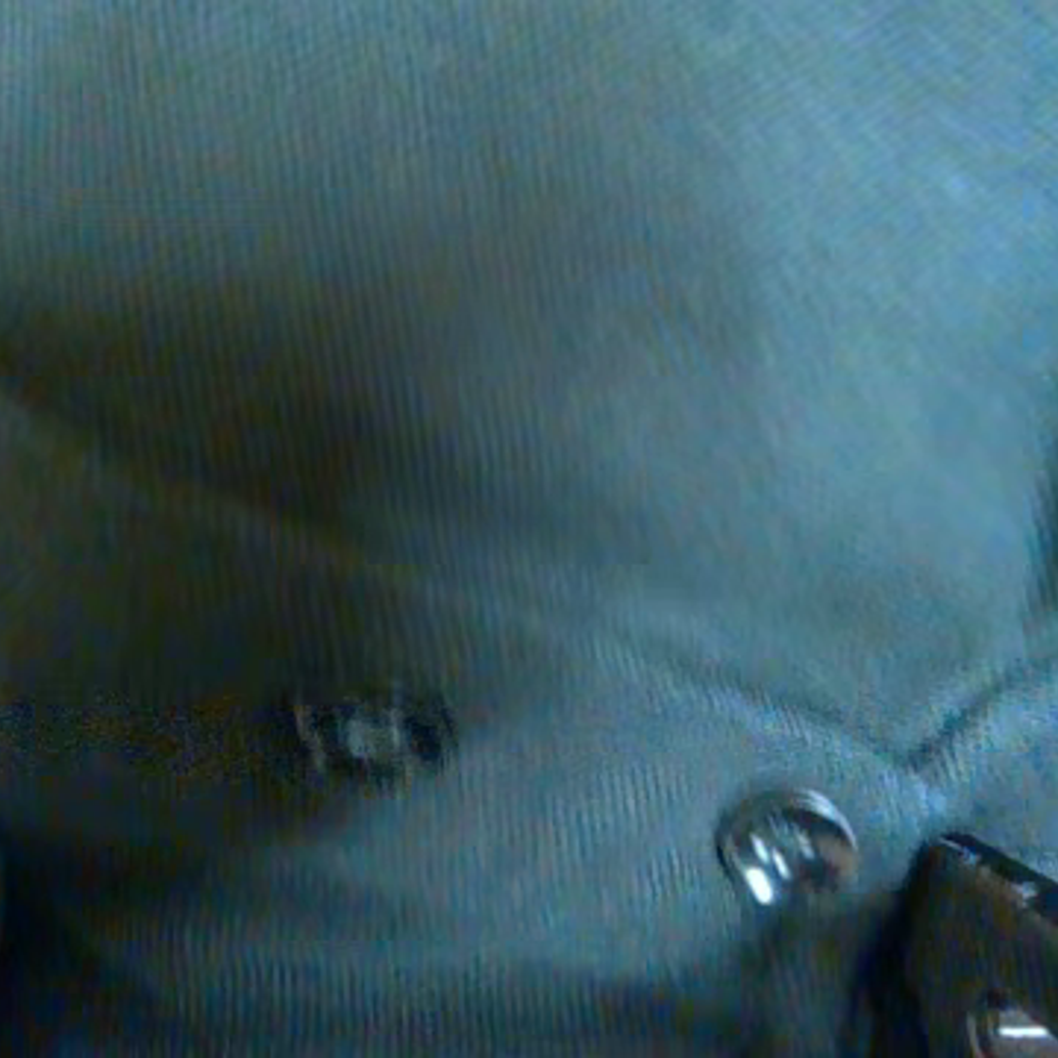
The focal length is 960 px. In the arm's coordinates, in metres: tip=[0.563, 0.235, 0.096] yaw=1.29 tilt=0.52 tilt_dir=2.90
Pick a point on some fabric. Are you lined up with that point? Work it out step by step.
Fabric: at (715, 380)
Spot straight below the gripper: (452, 869)
Gap right in the image ≈ 0.026 m
Gap up in the image ≈ 0.048 m
Image right, in the arm's axes = (cos(yaw), sin(yaw)) = (cos(1.29), sin(1.29)) = (0.277, 0.961)
Image up, in the arm's axes = (-sin(yaw), cos(yaw)) = (-0.961, 0.277)
Move = gap right · image right + gap up · image up = 0.026 · (0.277, 0.961) + 0.048 · (-0.961, 0.277) = (-0.039, 0.038) m
Goal = tip + move = (0.563, 0.235) + (-0.039, 0.038) = (0.524, 0.273) m
Distance to move = √((-0.039)² + 0.038²) = 0.054 m
Lined up (within 0.02 m)? 0.054 ≥ 0.02, so no
